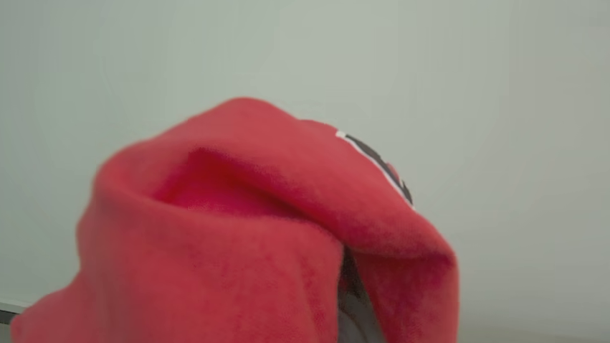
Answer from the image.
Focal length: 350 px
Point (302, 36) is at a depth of sixty-four centimetres.
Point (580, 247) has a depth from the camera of sixty-five centimetres.
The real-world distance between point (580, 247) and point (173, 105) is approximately eighty-five centimetres.
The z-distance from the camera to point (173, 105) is sixty-nine centimetres.
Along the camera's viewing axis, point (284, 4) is sixty-four centimetres out.
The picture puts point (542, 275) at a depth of sixty-seven centimetres.
